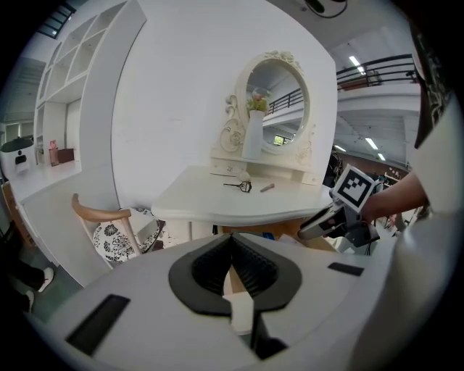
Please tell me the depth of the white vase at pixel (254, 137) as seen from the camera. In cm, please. ~50.0 centimetres
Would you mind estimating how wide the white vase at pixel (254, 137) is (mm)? ~86 millimetres
